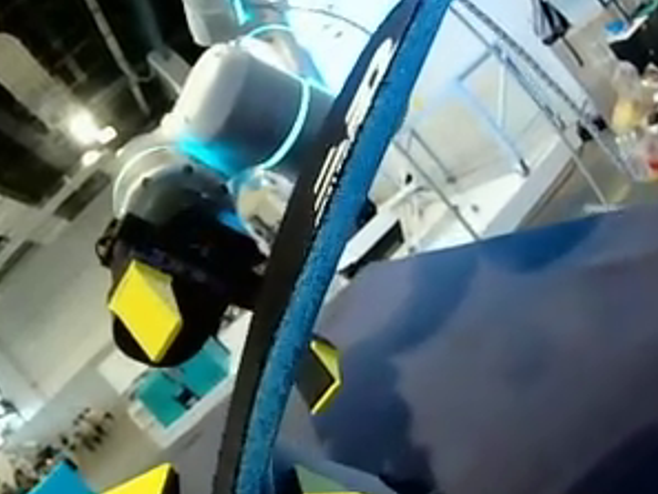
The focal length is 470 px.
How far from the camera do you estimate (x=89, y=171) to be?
6771 millimetres

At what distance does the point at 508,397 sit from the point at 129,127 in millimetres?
7773

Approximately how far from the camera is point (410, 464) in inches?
10.98

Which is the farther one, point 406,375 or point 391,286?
point 391,286

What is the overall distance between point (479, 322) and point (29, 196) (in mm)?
7851

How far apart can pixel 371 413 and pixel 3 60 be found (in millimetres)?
5785

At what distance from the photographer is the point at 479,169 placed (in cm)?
389.4

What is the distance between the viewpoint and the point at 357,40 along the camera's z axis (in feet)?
5.946

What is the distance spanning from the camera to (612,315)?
0.808 ft

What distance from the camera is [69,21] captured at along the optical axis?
15.662ft

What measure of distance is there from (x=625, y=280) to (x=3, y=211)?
7744 millimetres

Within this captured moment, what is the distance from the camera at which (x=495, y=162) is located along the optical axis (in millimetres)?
3665

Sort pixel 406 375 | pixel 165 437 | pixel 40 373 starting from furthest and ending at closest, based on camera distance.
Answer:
pixel 40 373 > pixel 165 437 > pixel 406 375

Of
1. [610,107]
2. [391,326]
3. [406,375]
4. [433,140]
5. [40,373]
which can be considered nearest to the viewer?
[406,375]

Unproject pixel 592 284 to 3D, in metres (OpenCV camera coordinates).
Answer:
(0.187, 0.021, 0.291)

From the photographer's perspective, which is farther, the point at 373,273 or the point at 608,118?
the point at 608,118

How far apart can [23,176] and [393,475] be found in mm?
7683

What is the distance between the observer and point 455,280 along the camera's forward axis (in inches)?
20.62

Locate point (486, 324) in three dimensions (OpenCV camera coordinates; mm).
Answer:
(133, 61, 372)

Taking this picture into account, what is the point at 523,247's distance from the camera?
444 mm

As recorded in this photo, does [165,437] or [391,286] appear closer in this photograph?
[391,286]

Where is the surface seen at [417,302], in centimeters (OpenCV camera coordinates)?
(10.8, 6.5, 55.9)

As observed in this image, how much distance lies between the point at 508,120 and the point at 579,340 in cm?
327.5
